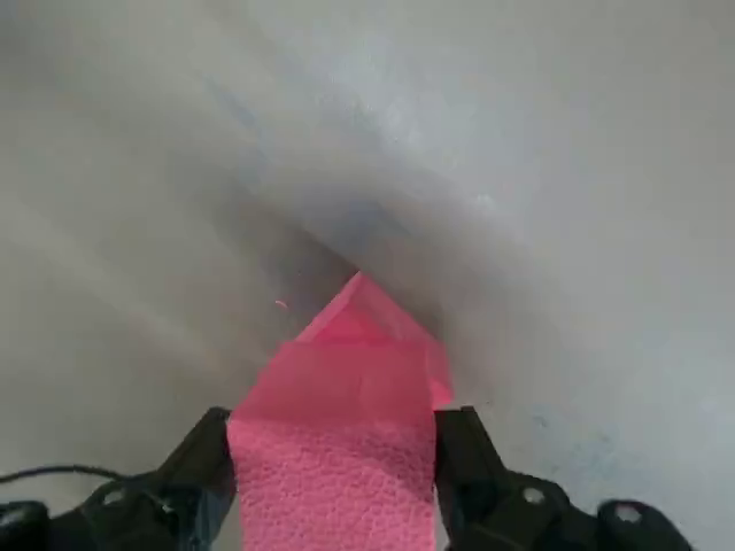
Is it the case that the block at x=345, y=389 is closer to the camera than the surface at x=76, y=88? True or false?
true

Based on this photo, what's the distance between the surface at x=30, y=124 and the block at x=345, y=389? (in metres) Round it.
roughly 0.22m

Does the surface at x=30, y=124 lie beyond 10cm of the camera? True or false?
true

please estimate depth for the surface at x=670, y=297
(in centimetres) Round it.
roughly 24cm

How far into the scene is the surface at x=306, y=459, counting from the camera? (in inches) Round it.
roughly 5in

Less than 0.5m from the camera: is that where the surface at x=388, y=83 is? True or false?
true

